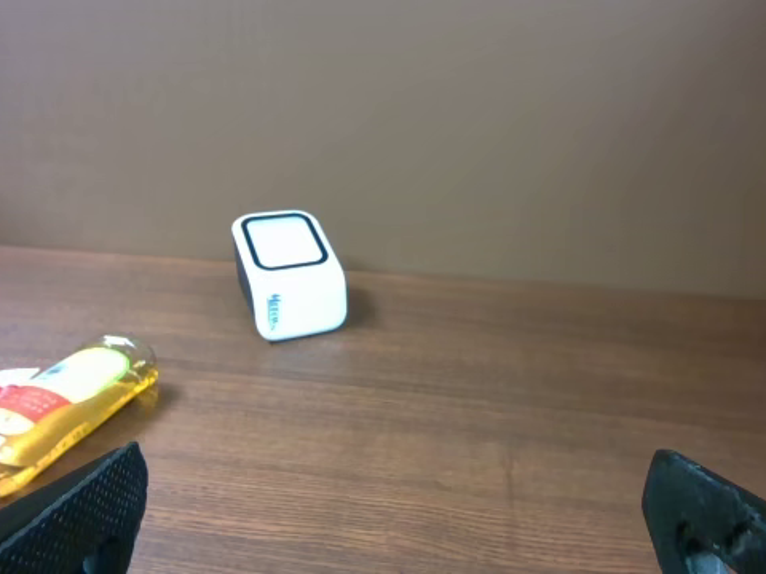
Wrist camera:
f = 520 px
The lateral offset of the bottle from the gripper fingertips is 22.6 centimetres left.
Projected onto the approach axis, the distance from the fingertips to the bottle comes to 17.0 centimetres.
